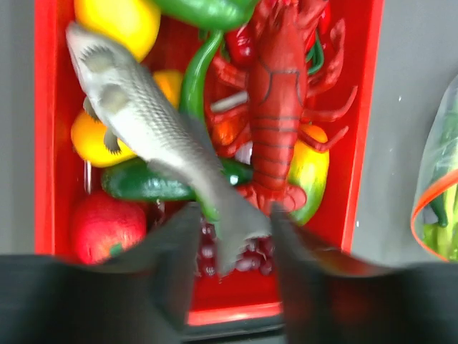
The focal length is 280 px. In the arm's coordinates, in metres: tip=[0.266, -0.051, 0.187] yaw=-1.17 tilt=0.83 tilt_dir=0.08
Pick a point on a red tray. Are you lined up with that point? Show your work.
Red tray: pixel (247, 295)
Where the gripper would land, going straight down: (219, 198)
Error right in the image ≈ 0.051 m
Error up in the image ≈ -0.120 m
Image right, in the arm's axes = (cos(yaw), sin(yaw)) = (cos(-1.17), sin(-1.17)) = (0.390, -0.921)
Image up, in the arm's axes = (-sin(yaw), cos(yaw)) = (0.921, 0.390)
Move = error right * image right + error up * image up = 0.051 * (0.390, -0.921) + (-0.120) * (0.921, 0.390) = (-0.091, -0.094) m
Goal = tip + move = (0.266, -0.051) + (-0.091, -0.094) = (0.175, -0.145) m
Distance to move = sqrt((-0.091)^2 + (-0.094)^2) = 0.131 m
Lined up (within 0.02 m)? 0.131 >= 0.02, so no
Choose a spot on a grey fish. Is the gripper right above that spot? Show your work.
Grey fish: pixel (126, 99)
Where the gripper would land, going straight down: (219, 198)
Error right in the image ≈ -0.055 m
Error up in the image ≈ 0.063 m
Image right, in the arm's axes = (cos(yaw), sin(yaw)) = (cos(-1.17), sin(-1.17)) = (0.390, -0.921)
Image up, in the arm's axes = (-sin(yaw), cos(yaw)) = (0.921, 0.390)
Move = error right * image right + error up * image up = -0.055 * (0.390, -0.921) + 0.063 * (0.921, 0.390) = (0.037, 0.075) m
Goal = tip + move = (0.266, -0.051) + (0.037, 0.075) = (0.303, 0.024) m
Distance to move = sqrt(0.037^2 + 0.075^2) = 0.084 m
Lined up (within 0.02 m)? 0.084 >= 0.02, so no
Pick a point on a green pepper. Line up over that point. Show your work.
Green pepper: pixel (210, 14)
Where the gripper would land, going straight down: (219, 198)
Error right in the image ≈ 0.003 m
Error up in the image ≈ 0.126 m
Image right, in the arm's axes = (cos(yaw), sin(yaw)) = (cos(-1.17), sin(-1.17)) = (0.390, -0.921)
Image up, in the arm's axes = (-sin(yaw), cos(yaw)) = (0.921, 0.390)
Move = error right * image right + error up * image up = 0.003 * (0.390, -0.921) + 0.126 * (0.921, 0.390) = (0.117, 0.046) m
Goal = tip + move = (0.266, -0.051) + (0.117, 0.046) = (0.383, -0.005) m
Distance to move = sqrt(0.117^2 + 0.046^2) = 0.126 m
Lined up to begin with (within 0.02 m)? 0.126 >= 0.02, so no
